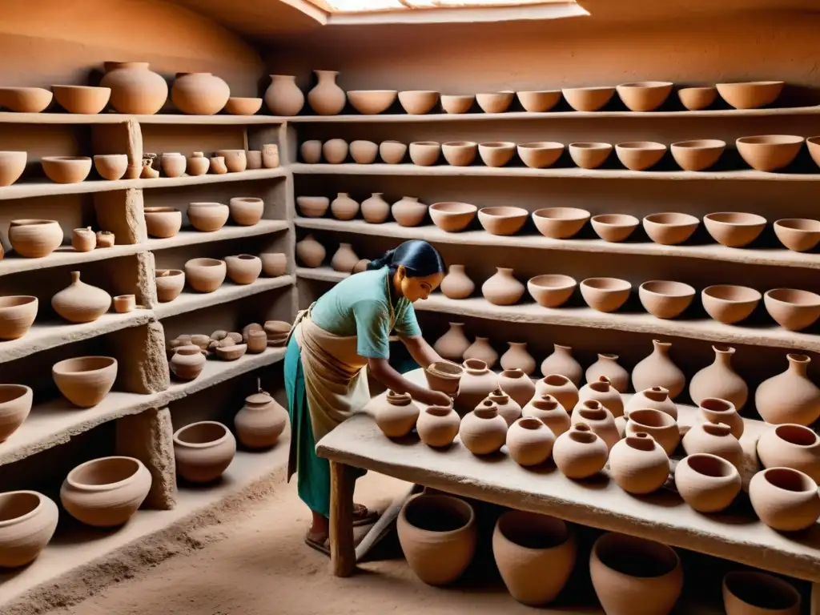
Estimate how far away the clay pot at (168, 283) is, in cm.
387.5
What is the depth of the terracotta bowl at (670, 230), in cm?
364.8
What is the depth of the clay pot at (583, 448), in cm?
269.5
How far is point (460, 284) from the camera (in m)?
4.270
